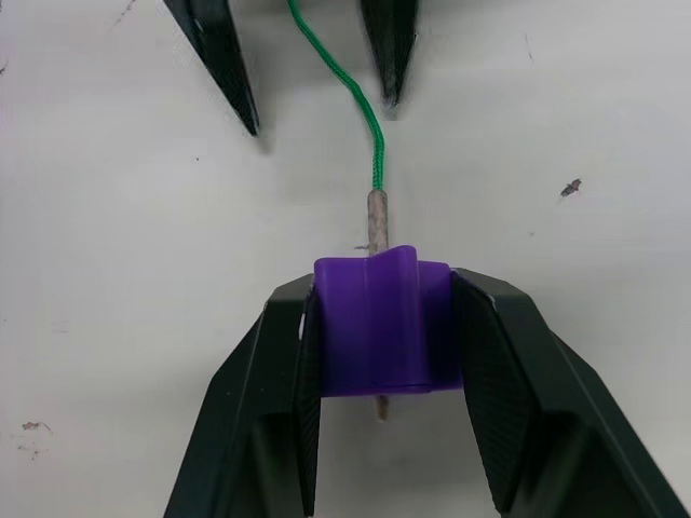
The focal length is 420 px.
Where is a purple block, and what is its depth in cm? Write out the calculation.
Location: (387, 331)
Opposite edges: (383, 253), (392, 393)
Span in pixels = sqrt((392 - 383)^2 + (393 - 253)^2) = 140 px
Real span: about 2.7 cm
Distance = focal length * real span / span in pixels = 420 * 2.7 / 140 = 8.1 cm
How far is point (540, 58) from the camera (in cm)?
13.4
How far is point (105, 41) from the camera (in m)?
0.14
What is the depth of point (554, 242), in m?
0.12
